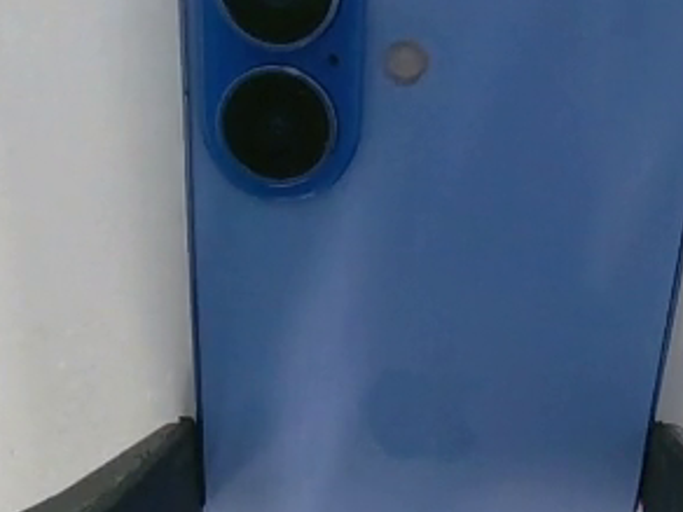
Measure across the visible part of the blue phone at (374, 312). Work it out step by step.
Real size ≈ 6.9 cm
Edge pixels: (194, 301), (668, 330)
Size in the image = sqrt((668 - 194)^2 + (330 - 301)^2) = 475 px
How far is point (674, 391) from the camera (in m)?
0.143
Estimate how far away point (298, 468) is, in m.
0.144
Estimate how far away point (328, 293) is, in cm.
13.2
